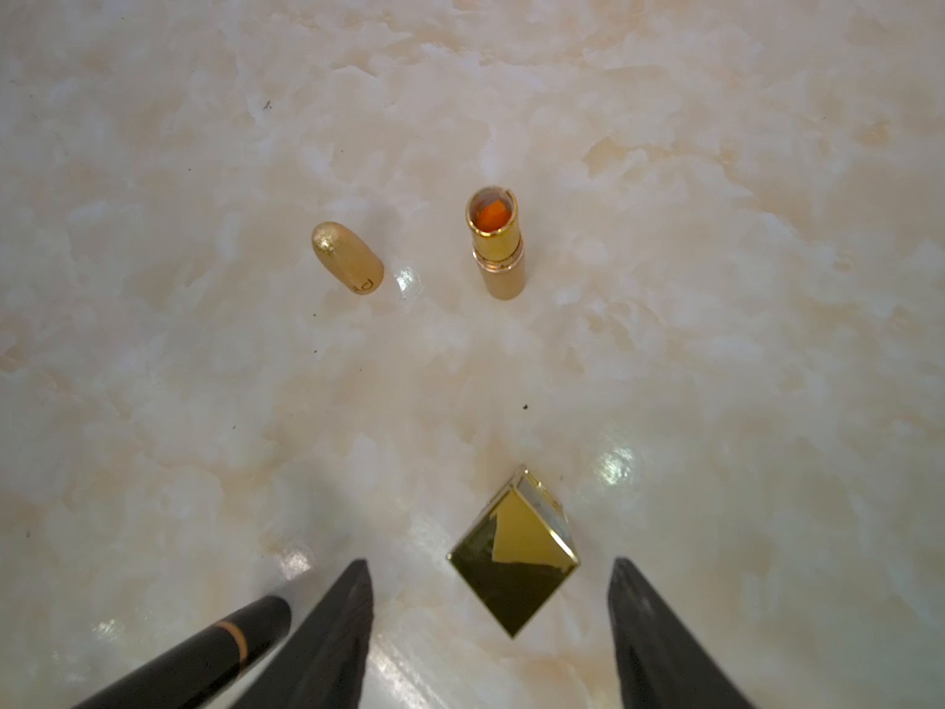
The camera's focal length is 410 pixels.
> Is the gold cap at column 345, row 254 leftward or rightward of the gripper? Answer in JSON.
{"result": "left"}
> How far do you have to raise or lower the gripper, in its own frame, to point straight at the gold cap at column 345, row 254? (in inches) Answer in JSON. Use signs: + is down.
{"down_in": -1.9}
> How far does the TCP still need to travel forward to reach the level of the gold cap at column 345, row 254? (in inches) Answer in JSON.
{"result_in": 3.9}
